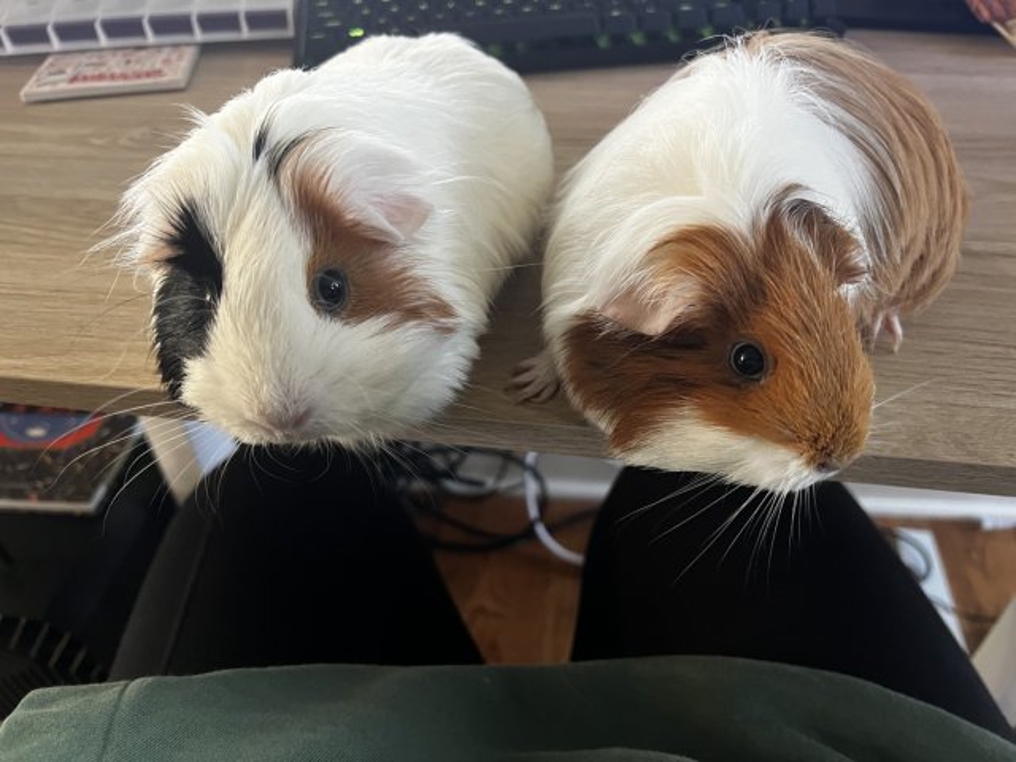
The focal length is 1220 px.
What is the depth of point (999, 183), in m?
0.55
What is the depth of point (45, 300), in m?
0.52
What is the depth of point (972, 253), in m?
0.52
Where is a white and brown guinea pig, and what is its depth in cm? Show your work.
Location: (748, 259)
Opposite edges: (618, 456), (878, 62)
Apparent span = √((878 - 618)² + (456 - 62)²) = 472 px
True span ≈ 18.0 cm
Distance from the camera = focal length · true span / apparent span = 1220 · 18.0 / 472 = 46.5 cm
